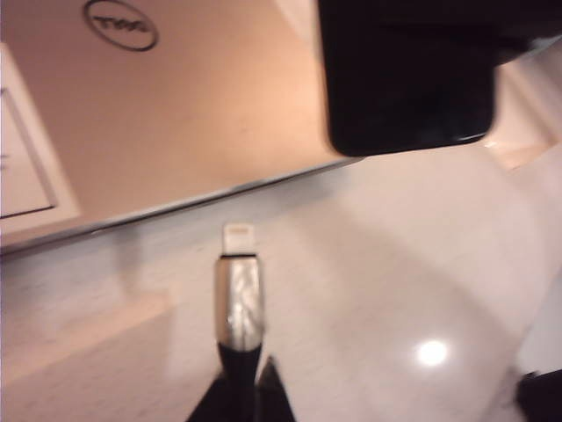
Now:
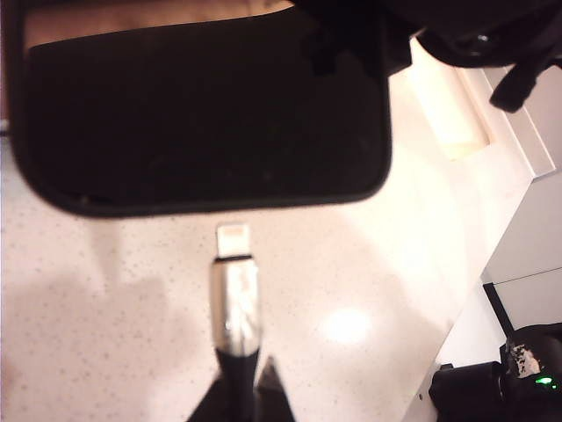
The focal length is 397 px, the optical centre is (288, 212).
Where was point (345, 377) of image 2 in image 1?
[421, 376]
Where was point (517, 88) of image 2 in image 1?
moved
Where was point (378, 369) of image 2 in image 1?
[453, 370]
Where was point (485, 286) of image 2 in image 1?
out of view
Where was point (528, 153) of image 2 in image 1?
out of view
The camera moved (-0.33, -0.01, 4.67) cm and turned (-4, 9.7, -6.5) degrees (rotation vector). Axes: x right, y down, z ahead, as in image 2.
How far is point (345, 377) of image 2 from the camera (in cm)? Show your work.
In image 1: (421, 376)
Lens distortion: small
Corrected for the turn = (421, 376) rotated by (4, -9.7, 6.5) degrees = (331, 348)
Disparity in y = 348 − 377 = -29 px
Pixels from centre = 348 − 212 = 136 px
Depth = (focal length × move down − pixels from centre × move ahead) / disparity = (397 × (-0.01) − 136 × 4.67) / (-29) = (-3.97 − 635.12) / (-29) = -639.09 / (-29) = 22.0 cm
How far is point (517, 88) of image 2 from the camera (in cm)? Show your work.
In image 1: it moved, so can't triangulate
Estimated depth ≈ 14.1 cm
